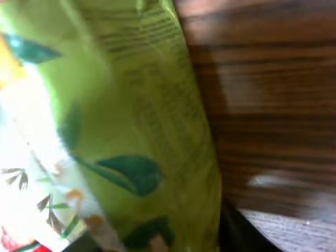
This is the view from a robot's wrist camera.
The depth of the green packet at (141, 126) is 5.5 centimeters.
The camera's distance to the surface at (123, 176) comes out to 5.3 centimeters.
Measured from the camera, the closer of the surface at (265, 170) and the surface at (145, 73) is the surface at (145, 73).
Measured in 3D, the distance from the surface at (276, 76) to the surface at (145, 73) is 4.4 centimeters.
The green packet at (141, 126) and the surface at (327, 209) sit about 7.7 centimeters from each other.
Going straight from the surface at (251, 202) to the surface at (123, 176) covers 6.5 centimeters.
